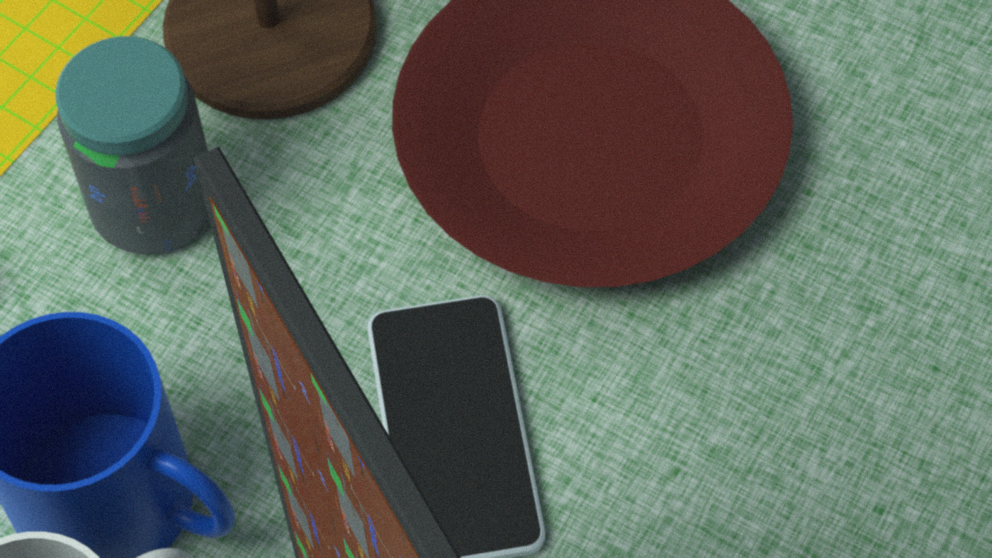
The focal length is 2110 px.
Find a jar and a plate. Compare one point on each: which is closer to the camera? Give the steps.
Jar: pixel (134, 143), depth ≈ 100.1 cm
Plate: pixel (592, 133), depth ≈ 112.0 cm
Compare the depths: 100.1 < 112.0
Answer: jar
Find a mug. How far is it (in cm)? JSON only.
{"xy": [87, 427], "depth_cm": 103.9}
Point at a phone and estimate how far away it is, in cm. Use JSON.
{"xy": [459, 421], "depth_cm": 103.3}
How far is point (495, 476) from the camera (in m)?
1.018
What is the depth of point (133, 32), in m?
1.161
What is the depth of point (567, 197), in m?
1.100
